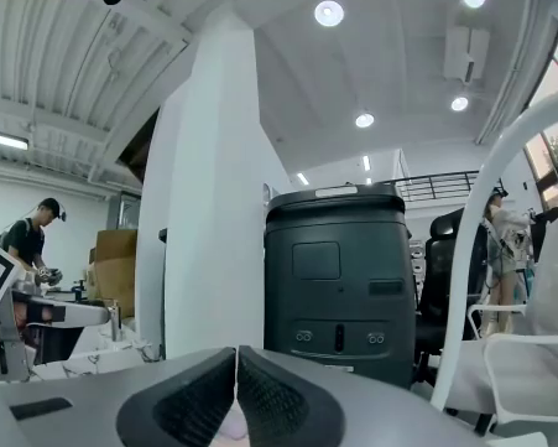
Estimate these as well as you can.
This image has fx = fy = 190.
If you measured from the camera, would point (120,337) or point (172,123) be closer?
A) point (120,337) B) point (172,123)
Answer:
A)
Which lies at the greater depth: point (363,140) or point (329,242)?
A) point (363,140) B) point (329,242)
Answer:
A)
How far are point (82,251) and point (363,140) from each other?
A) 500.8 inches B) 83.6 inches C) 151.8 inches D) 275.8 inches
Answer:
D)
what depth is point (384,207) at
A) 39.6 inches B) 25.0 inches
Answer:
B)
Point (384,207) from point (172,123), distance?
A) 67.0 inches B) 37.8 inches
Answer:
A)
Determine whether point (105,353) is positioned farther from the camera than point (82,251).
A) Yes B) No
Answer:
B)
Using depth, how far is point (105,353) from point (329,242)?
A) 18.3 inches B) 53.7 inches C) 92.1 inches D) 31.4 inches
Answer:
D)
